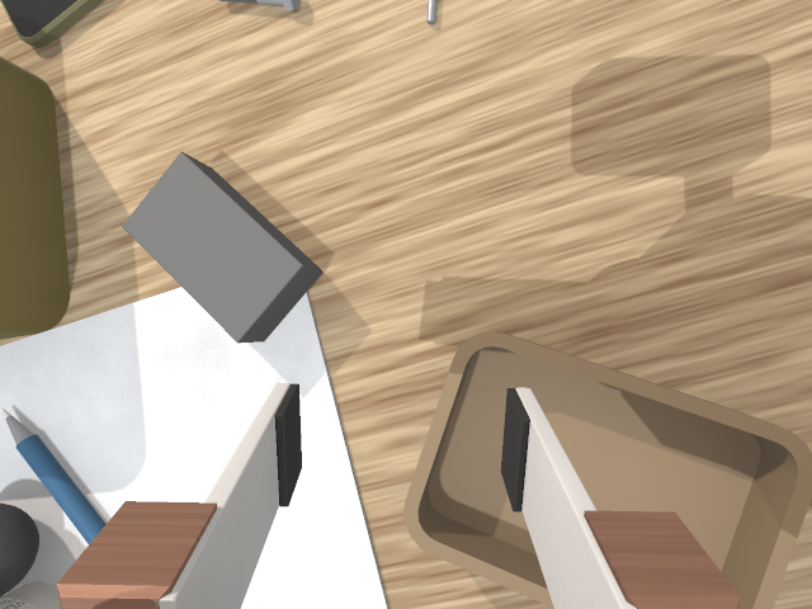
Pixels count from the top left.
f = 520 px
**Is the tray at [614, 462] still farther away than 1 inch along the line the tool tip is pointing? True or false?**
True.

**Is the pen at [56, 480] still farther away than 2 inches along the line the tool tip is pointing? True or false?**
True.

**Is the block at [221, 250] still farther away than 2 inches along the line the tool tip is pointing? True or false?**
True.

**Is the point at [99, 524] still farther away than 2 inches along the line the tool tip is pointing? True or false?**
True.

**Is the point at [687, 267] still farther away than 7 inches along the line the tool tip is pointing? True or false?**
False.

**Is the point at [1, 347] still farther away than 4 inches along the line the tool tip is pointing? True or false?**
True.

